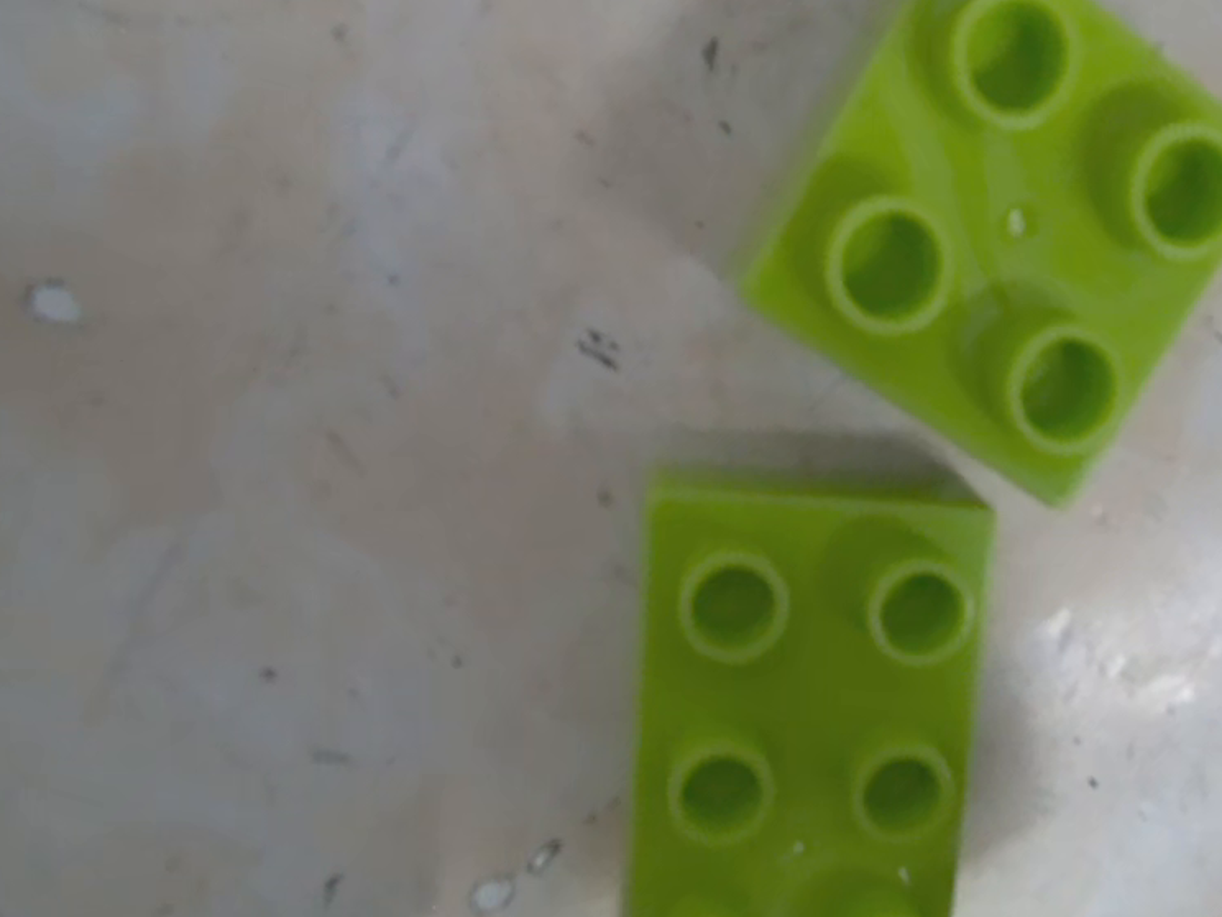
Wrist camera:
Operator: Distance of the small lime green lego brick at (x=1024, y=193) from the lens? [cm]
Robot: Depth: 8.1 centimetres.
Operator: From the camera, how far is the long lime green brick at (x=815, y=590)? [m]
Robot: Estimated at 0.094 metres.
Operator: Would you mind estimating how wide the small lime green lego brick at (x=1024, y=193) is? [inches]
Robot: It's about 1.2 inches across.
